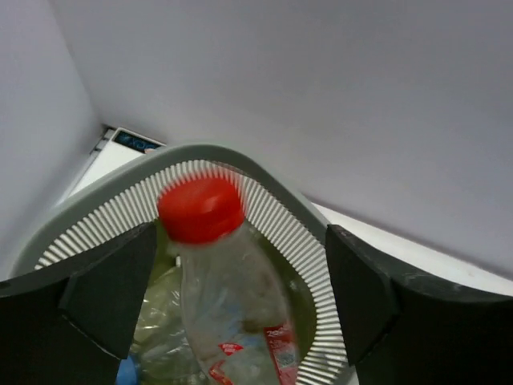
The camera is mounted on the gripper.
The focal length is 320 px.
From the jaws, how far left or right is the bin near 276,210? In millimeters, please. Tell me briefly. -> Close to 31 mm right.
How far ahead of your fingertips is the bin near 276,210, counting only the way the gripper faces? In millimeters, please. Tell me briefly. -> About 108 mm along the axis.
